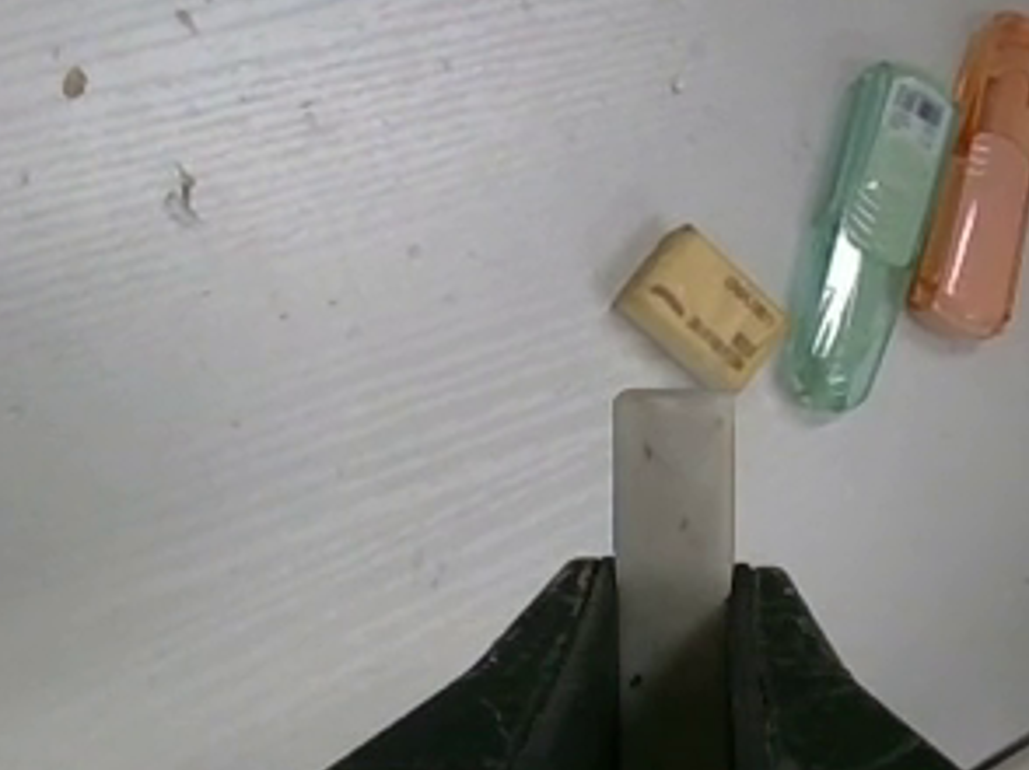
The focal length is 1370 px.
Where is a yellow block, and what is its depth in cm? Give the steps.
Position in the image: (687, 299)
Endpoints: (644, 260), (764, 362)
Size in the image = √((764 - 644)² + (362 - 260)²) = 157 px
True size ≈ 3.5 cm
Depth = focal length × true size / size in the image = 1370 × 3.5 / 157 = 30.5 cm
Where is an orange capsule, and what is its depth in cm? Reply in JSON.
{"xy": [974, 250], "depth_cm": 32.9}
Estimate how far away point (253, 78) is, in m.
0.27
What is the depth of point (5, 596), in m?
0.24
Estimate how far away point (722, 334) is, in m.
0.30
